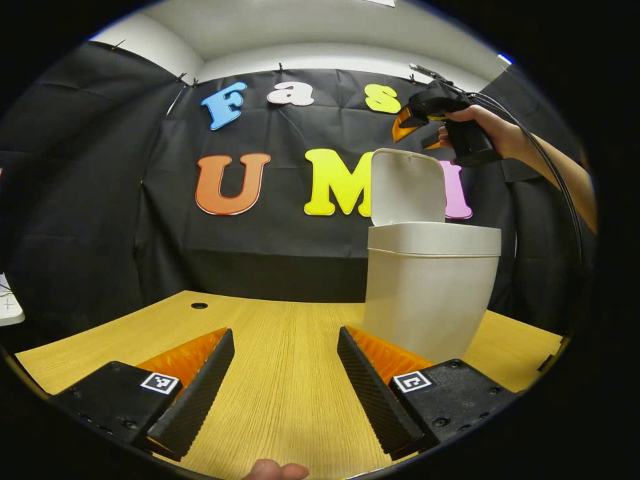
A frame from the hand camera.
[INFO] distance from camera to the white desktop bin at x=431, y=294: 21.7 cm.
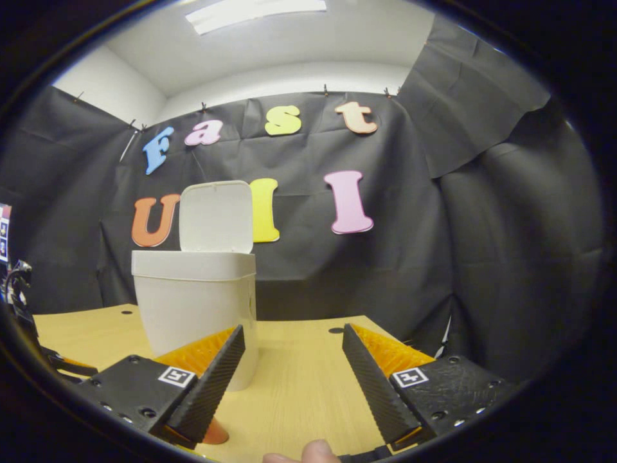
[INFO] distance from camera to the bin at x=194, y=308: 24.7 cm.
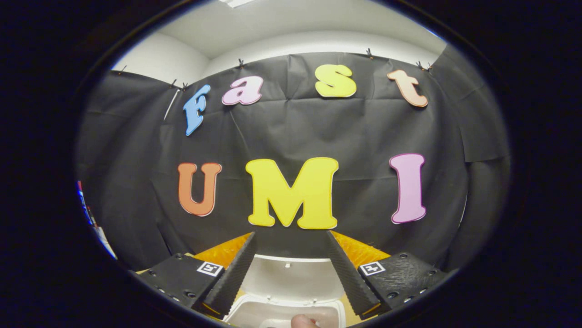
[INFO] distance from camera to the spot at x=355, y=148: 50.0 cm.
